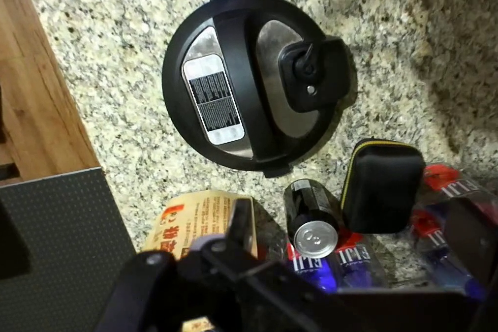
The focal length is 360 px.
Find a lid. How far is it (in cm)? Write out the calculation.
Position in the image: (315, 237)
Endpoints: (293, 239), (337, 239)
Apparent span = 337 - 293 = 44 px
Physical span ≈ 5.5 cm
Distance from the camera = focal length × physical span / apparent span = 360 × 5.5 / 44 = 45.0 cm
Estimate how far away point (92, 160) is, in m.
1.40
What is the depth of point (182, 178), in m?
0.53
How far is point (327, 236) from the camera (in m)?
0.44
